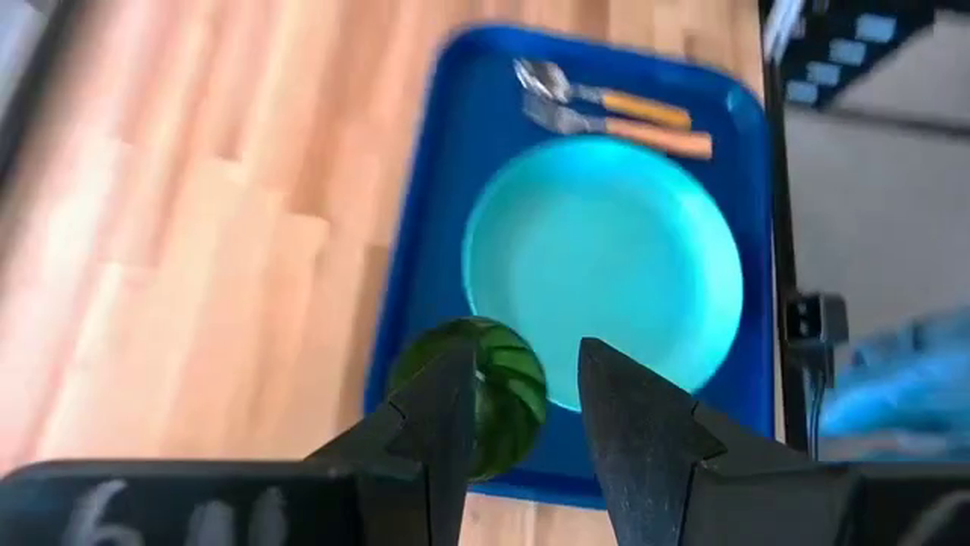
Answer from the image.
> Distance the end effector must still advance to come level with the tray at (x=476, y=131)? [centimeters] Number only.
42.4
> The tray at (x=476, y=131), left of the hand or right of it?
left
